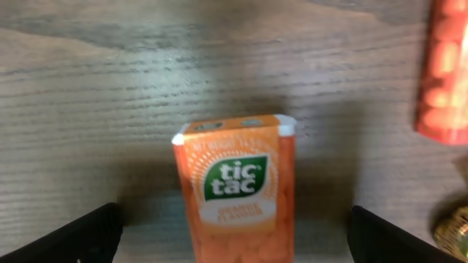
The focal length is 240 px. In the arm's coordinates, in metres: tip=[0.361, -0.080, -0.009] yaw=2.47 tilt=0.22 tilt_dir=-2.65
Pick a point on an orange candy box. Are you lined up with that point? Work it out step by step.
Orange candy box: pixel (238, 191)
Where the gripper would land: (229, 219)
Gap right in the image ≈ 0.002 m
Gap up in the image ≈ 0.020 m
Image right, in the arm's axes = (cos(yaw), sin(yaw)) = (cos(2.47), sin(2.47)) = (-0.783, 0.622)
Image up, in the arm's axes = (-sin(yaw), cos(yaw)) = (-0.622, -0.783)
Move = gap right × image right + gap up × image up = 0.002 × (-0.783, 0.622) + 0.020 × (-0.622, -0.783) = (-0.014, -0.014) m
New position = tip + move = (0.361, -0.080) + (-0.014, -0.014) = (0.347, -0.094) m
Distance to move = √((-0.014)² + (-0.014)²) = 0.01980 m
Lined up (within 0.02 m)? 0.01980 < 0.02, so yes
